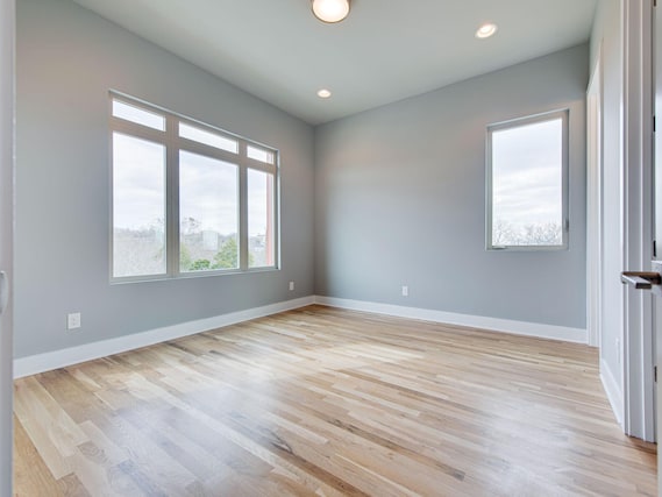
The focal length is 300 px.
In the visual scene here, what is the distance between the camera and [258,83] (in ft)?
11.8

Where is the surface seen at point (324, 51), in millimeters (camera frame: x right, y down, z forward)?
(-61, -1963, 2991)

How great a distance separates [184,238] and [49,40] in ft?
5.94

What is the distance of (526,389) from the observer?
191 cm

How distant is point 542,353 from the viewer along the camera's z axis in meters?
2.53

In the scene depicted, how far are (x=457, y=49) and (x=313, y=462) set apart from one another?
3.54 meters

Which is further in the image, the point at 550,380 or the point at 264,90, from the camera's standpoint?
the point at 264,90

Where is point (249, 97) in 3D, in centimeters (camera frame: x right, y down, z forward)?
(-102, -192, 384)

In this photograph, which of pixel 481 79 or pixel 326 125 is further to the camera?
pixel 326 125

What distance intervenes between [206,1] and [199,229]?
6.76 ft

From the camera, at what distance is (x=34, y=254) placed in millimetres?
2299

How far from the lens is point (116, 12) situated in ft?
8.39

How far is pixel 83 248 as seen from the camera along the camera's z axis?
2520mm

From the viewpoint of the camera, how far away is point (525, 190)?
3105 mm

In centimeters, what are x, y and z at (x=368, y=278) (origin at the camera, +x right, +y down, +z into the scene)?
(54, 43, 424)

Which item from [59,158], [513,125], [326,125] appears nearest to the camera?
[59,158]

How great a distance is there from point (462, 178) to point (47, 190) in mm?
3862

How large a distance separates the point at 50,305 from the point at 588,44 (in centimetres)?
515

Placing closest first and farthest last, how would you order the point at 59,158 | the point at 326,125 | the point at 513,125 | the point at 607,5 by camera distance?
1. the point at 607,5
2. the point at 59,158
3. the point at 513,125
4. the point at 326,125

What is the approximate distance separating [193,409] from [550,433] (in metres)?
1.94

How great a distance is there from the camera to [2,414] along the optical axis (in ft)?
1.40

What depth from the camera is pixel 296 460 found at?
52.9 inches
